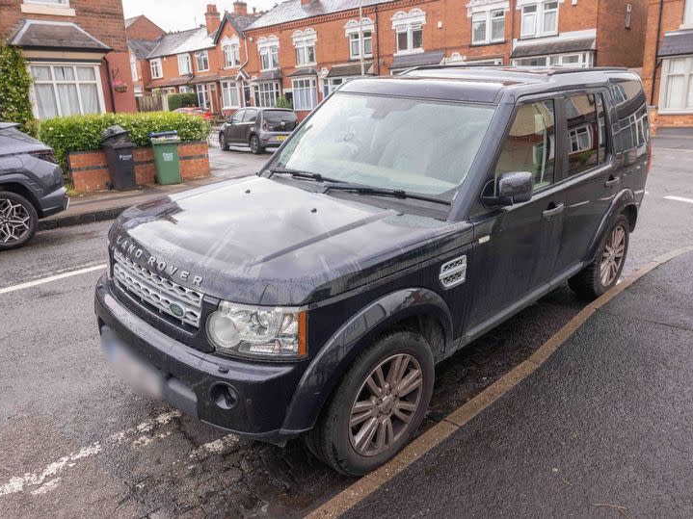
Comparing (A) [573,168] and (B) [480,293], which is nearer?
(B) [480,293]

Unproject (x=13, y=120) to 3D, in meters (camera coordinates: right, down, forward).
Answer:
(-8.54, -3.55, 14.70)

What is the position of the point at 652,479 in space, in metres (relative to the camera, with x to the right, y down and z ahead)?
(1.59, 1.15, 2.96)

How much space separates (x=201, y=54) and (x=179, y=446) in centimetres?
5876

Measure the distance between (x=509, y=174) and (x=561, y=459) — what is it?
1610 mm

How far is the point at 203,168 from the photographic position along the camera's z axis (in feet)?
46.5

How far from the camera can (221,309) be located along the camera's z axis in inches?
100

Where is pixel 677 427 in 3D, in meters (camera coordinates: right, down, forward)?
(1.99, 1.01, 3.42)

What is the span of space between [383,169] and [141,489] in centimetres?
228

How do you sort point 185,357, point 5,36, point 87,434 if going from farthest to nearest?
point 5,36 → point 87,434 → point 185,357

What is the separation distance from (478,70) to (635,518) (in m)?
3.24

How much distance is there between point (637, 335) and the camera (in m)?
4.66

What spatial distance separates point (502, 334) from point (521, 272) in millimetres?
1040

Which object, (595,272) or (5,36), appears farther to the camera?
(5,36)

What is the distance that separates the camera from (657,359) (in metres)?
4.26

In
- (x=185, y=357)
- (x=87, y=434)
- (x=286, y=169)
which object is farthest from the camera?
(x=286, y=169)

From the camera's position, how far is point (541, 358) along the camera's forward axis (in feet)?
14.1

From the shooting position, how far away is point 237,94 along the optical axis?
51.9m

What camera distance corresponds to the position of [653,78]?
97.7 ft

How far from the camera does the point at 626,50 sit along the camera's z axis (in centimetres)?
3350

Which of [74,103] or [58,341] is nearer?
[58,341]

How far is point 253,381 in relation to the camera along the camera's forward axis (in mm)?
2461

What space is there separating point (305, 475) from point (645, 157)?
462cm
